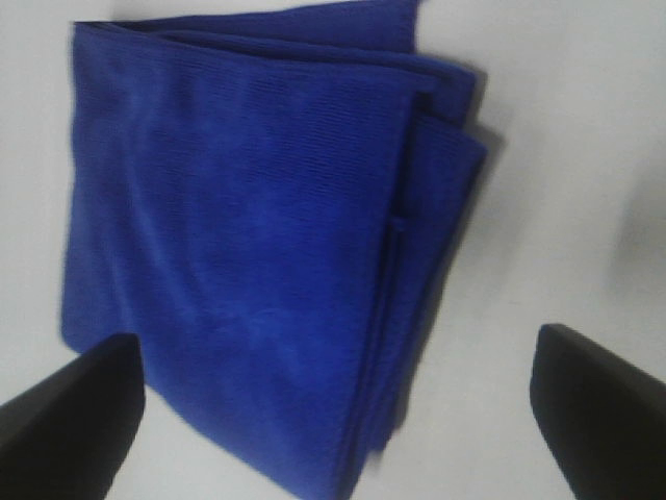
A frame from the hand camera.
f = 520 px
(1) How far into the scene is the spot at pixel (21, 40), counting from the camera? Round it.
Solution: 25 cm
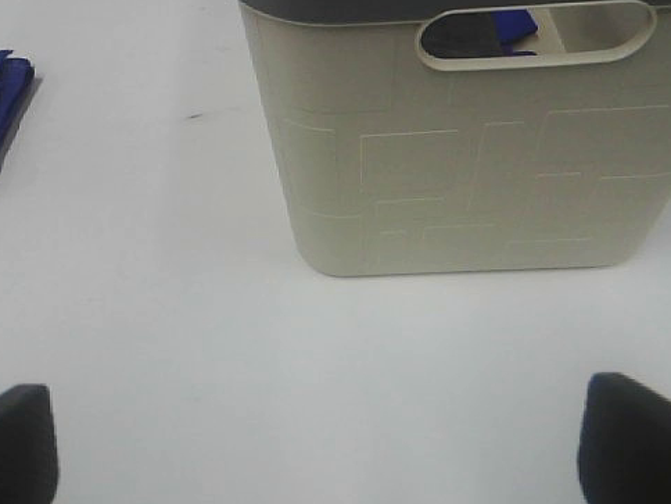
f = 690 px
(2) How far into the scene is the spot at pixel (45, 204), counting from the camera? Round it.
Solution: 48 cm
